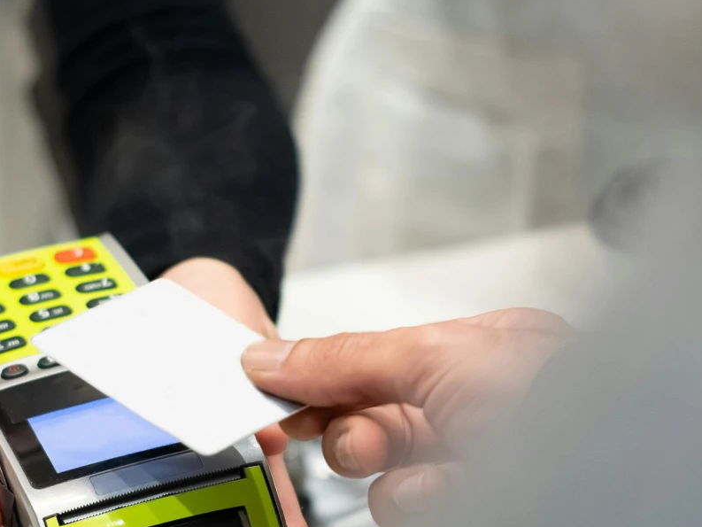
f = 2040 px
[INFO] the white plastic card span: 0.078 m.
[INFO] the white plastic card camera distance: 0.657 m.
